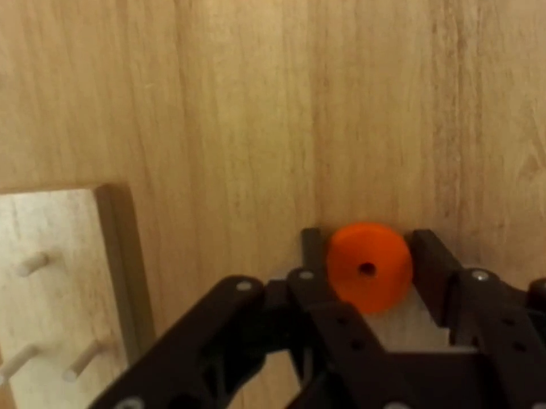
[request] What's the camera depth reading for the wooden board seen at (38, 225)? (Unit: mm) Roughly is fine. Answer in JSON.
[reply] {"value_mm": 164}
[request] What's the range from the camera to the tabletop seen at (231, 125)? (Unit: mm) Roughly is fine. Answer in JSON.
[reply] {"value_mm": 161}
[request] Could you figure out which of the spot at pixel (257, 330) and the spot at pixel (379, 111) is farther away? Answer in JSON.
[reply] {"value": "spot at pixel (379, 111)"}
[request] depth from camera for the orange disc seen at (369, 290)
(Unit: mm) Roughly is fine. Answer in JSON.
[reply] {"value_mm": 160}
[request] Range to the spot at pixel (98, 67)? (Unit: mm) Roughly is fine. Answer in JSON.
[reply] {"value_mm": 159}
